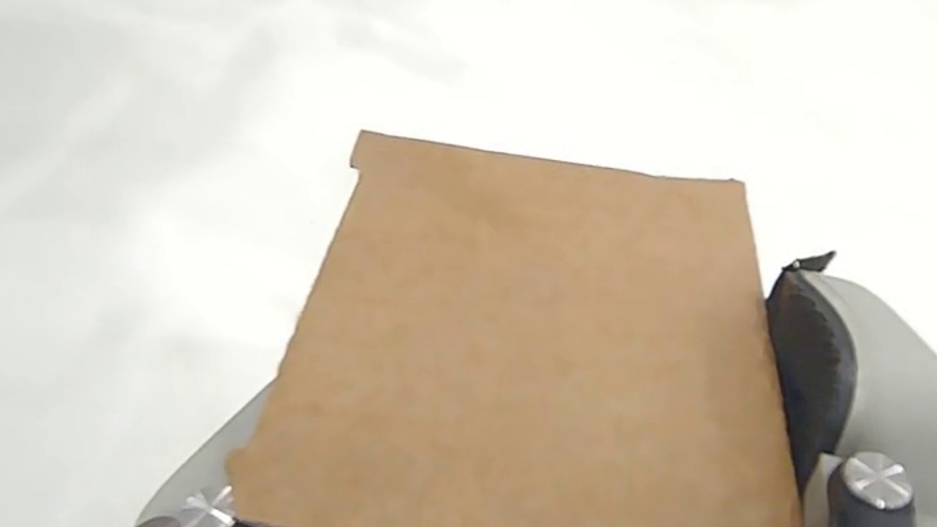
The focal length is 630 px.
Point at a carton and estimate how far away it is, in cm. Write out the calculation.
Position in the image: (520, 438)
Opposite edges: (275, 381), (787, 449)
Apparent size = √((787 - 275)² + (449 - 381)²) = 516 px
Actual size ≈ 7.5 cm
Depth = focal length · actual size / apparent size = 630 · 7.5 / 516 = 9.2 cm
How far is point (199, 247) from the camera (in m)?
0.208
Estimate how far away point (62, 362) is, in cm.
18.1
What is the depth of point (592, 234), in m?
0.114
